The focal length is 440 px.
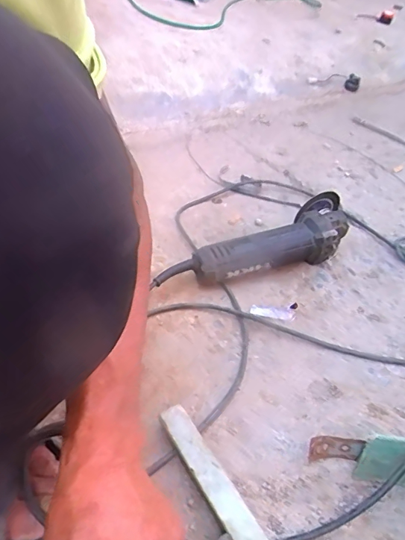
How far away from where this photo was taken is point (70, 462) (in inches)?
11.69

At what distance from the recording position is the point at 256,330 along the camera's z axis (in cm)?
59.1

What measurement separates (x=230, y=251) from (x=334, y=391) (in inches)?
9.31

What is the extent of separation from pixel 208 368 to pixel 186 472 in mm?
135

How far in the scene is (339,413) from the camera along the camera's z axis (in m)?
0.50

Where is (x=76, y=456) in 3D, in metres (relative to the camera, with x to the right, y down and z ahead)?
(-0.085, 0.126, 0.297)

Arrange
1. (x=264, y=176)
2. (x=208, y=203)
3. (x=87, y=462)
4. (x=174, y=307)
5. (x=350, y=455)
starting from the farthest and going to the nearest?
(x=264, y=176), (x=208, y=203), (x=174, y=307), (x=350, y=455), (x=87, y=462)

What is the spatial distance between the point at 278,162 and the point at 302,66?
75.8 cm

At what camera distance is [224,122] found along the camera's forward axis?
48.85 inches

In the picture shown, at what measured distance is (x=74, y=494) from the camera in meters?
0.28

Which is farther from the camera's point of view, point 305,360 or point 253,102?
point 253,102

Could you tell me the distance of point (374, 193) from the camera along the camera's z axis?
3.141ft

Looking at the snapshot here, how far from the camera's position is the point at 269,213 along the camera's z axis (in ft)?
2.77

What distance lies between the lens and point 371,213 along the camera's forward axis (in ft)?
2.87

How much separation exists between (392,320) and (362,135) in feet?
2.64

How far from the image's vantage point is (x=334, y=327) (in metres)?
0.60

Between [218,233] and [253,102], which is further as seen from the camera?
[253,102]

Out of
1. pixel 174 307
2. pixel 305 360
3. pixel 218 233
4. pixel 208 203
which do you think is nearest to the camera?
pixel 305 360

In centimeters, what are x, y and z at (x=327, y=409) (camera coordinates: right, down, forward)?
(14.2, 16.0, 50.1)

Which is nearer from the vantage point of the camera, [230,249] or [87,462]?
[87,462]

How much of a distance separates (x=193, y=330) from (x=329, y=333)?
184 millimetres

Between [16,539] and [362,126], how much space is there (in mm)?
1311

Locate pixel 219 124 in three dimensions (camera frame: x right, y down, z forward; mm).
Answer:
(48, -407, 1228)
